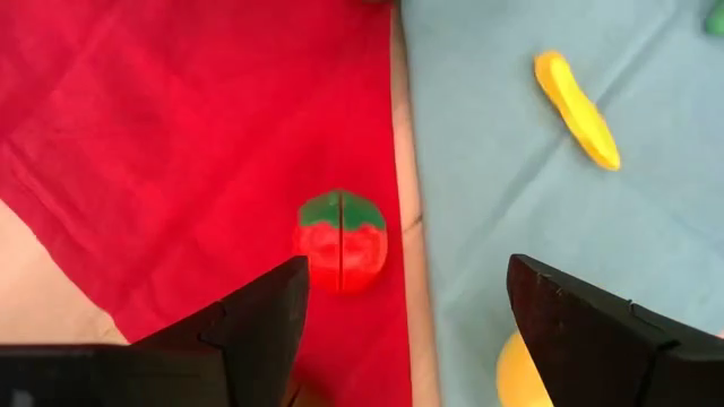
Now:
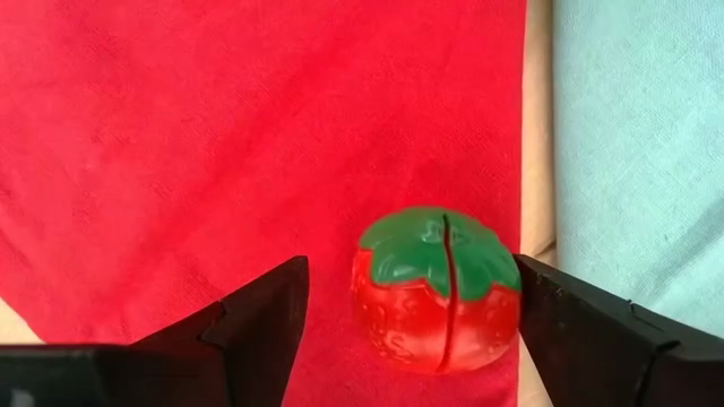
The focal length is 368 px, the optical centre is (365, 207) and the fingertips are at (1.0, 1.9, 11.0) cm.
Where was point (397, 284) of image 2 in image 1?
[312, 228]
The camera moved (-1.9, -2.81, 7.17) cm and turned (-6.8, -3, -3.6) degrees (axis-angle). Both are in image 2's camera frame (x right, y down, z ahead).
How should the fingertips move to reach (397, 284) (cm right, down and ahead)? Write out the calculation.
In image 1: (312, 228)
Lens distortion: small
Without the rotation = (312, 228) rotated by (6.8, 3, 3.6) degrees = (332, 182)
Disparity in y = 182 - 284 = -102 px
Pixels from centre = 182 - 207 = -25 px
Depth = (focal length · move down - pixels from centre · move ahead) / disparity = (368 · (-2.81) - (-25) · 7.17) / (-102) = (-1034.08 - (-179.25)) / (-102) = -854.83 / (-102) = 8.4 cm
Right of the camera = (x - centre x) · depth / focal length = (397 - 365) · 8.4 / 368 = 0.7 cm
Down from the camera = (y - centre y) · depth / focal length = (284 - 207) · 8.4 / 368 = 1.8 cm
From the fingertips = (right, down, depth) - fingertips = (0.7, 1.8, 8.4) - (1.0, 1.9, 11.0) = (-0.3, -0.1, -2.6) cm
Between the fingers? maybe
